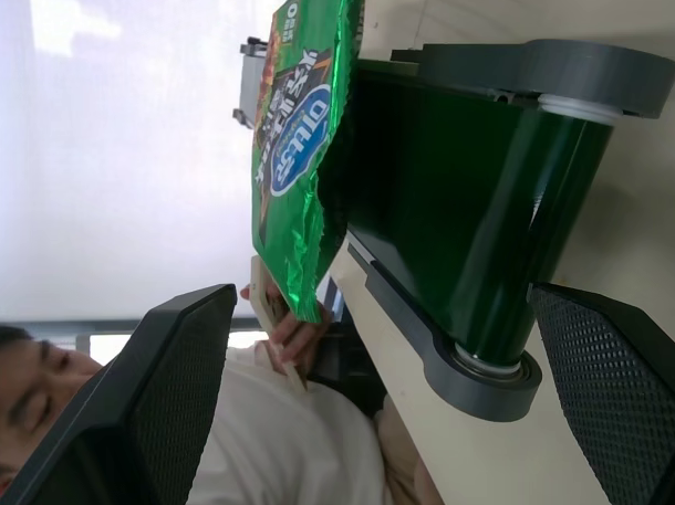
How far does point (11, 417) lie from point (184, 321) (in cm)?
53.8

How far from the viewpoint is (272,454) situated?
612 millimetres

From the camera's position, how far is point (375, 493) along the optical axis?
664mm

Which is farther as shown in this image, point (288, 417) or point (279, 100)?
point (288, 417)

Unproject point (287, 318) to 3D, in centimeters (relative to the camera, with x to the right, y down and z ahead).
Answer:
(-6.3, 8.2, 53.5)

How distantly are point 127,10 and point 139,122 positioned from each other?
19.9 cm

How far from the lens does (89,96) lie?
822mm

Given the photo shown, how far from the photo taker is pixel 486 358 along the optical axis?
11.0 cm

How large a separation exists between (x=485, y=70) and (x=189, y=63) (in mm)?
862

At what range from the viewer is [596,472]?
0.076 metres

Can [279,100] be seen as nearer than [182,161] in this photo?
Yes

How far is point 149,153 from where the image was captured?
2.958ft

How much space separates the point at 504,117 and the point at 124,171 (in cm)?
95.4

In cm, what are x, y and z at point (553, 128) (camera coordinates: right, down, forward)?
(4.8, -2.7, 9.4)

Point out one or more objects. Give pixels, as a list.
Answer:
- conveyor (465, 209)

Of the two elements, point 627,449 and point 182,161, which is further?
point 182,161

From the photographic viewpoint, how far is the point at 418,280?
13.8 centimetres

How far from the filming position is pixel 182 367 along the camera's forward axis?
0.239ft
